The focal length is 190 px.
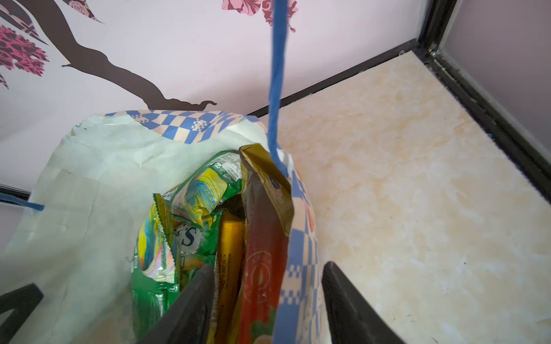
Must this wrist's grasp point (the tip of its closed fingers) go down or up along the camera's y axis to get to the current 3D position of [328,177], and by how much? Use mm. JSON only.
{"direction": "up", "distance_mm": 31}

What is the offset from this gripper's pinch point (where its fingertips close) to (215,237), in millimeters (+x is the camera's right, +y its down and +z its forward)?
(-59, 24, 117)

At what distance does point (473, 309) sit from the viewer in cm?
22.8

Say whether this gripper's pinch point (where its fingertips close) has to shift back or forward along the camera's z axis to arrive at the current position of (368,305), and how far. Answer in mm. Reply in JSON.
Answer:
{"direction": "back", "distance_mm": 31}

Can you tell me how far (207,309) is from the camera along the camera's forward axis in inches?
2.73

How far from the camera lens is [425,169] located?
0.304m

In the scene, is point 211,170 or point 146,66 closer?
point 211,170

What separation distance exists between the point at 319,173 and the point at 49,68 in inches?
21.13

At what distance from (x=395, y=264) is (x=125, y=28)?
0.556m

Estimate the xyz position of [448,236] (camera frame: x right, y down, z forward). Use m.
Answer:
(0.245, 0.091, 0.262)

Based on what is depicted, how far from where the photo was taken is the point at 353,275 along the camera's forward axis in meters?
0.281

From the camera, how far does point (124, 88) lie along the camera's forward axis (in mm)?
416

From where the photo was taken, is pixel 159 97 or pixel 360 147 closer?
pixel 360 147

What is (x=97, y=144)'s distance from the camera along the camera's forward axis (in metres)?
0.221

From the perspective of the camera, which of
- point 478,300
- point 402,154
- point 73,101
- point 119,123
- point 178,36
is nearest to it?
point 119,123

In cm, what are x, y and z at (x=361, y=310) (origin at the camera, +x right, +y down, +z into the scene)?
(3.0, 4.4, 6.2)

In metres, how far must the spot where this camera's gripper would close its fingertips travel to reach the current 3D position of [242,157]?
0.121

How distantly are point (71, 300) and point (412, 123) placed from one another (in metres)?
0.510

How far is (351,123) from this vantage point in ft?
1.252

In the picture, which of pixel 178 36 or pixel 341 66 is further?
pixel 341 66

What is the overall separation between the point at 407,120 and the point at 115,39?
0.537 metres

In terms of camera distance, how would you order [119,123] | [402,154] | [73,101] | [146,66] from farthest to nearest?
[73,101] > [146,66] > [402,154] > [119,123]

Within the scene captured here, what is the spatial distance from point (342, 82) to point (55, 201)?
49.6 centimetres

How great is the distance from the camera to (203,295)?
0.240 feet

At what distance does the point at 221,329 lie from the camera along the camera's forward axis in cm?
16.8

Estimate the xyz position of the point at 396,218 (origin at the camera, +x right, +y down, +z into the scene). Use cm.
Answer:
(19.3, 7.6, 29.1)

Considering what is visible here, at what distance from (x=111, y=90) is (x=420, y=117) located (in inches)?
24.22
